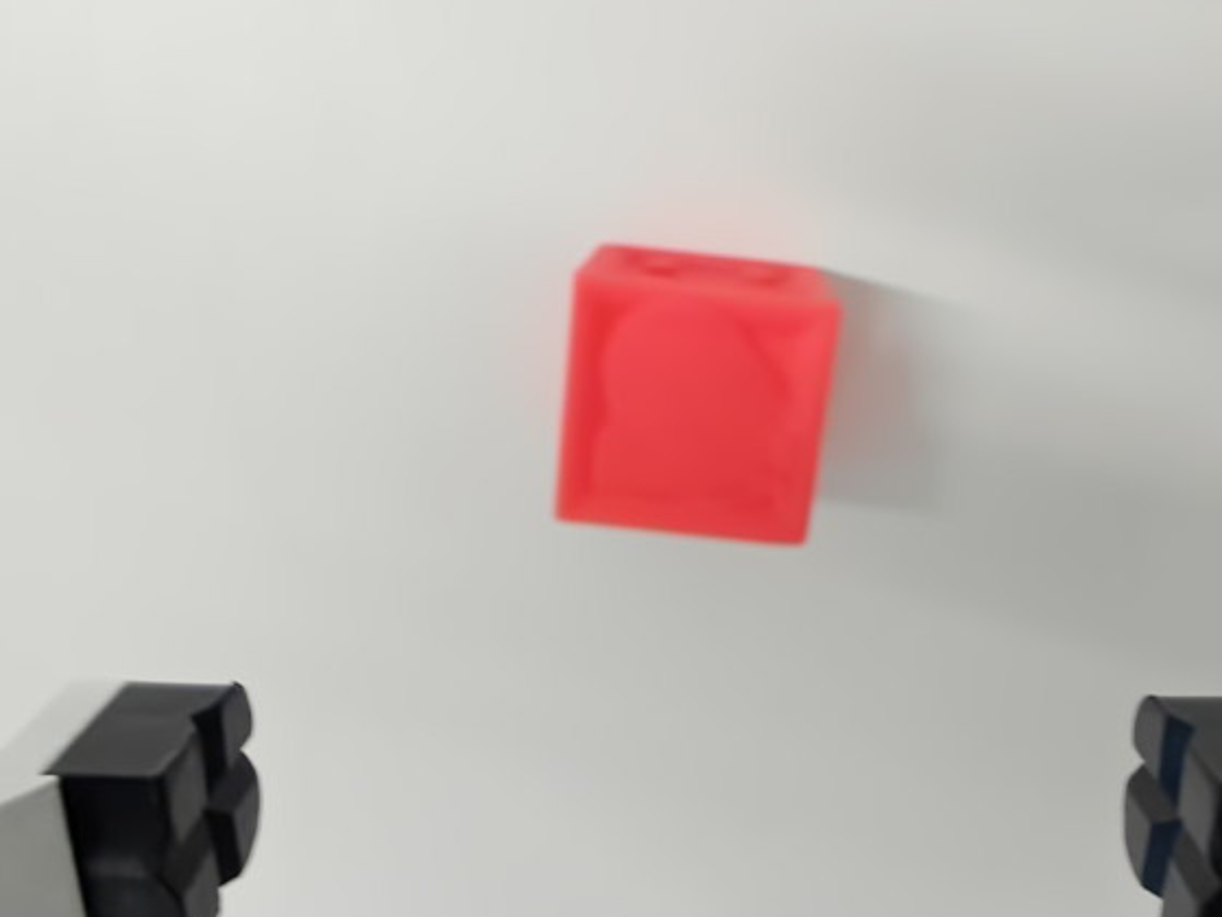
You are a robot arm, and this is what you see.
the red cube seen at <701, 370> width estimate:
5.2 cm.
the red cube seen at <701, 370> z distance from camera:
22.5 cm.
